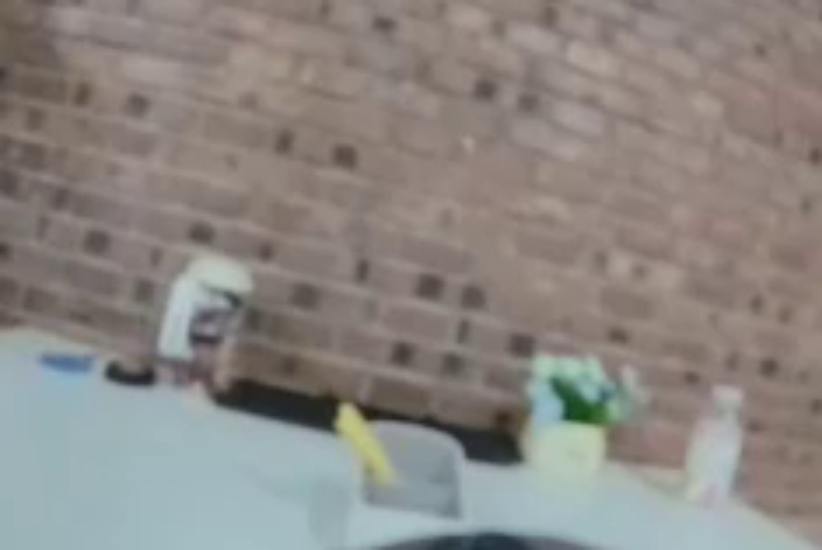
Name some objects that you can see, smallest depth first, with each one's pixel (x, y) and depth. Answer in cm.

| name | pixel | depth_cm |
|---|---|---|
| white coffee machine | [204, 306] | 64.7 |
| clear plastic bottle | [718, 439] | 68.8 |
| potted plant | [575, 404] | 72.8 |

